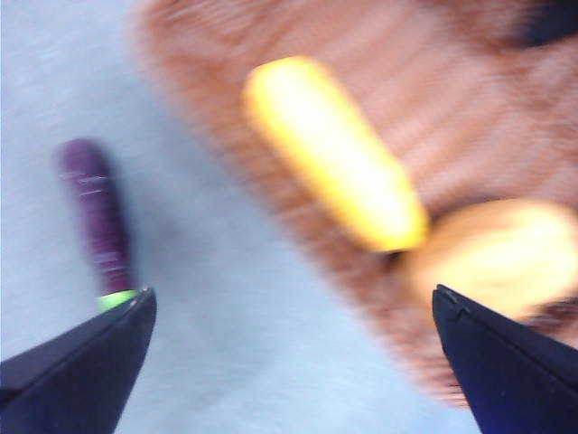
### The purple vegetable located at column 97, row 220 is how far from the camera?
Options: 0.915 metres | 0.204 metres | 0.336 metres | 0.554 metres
0.336 metres

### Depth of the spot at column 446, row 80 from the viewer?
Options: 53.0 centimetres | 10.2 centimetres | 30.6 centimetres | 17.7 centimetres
30.6 centimetres

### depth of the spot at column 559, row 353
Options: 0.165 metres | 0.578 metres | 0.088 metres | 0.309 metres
0.088 metres

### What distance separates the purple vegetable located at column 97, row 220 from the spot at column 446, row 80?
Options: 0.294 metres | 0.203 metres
0.294 metres

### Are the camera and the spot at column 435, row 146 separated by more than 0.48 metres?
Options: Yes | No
No

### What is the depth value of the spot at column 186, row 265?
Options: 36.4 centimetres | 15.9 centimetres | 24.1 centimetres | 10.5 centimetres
36.4 centimetres

